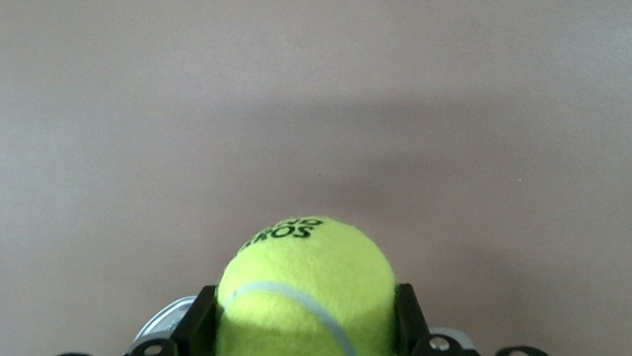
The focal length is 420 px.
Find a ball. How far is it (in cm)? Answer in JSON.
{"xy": [307, 340], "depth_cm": 11.9}
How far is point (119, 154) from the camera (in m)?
0.62
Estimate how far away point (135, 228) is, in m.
0.62
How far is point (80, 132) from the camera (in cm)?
64.9
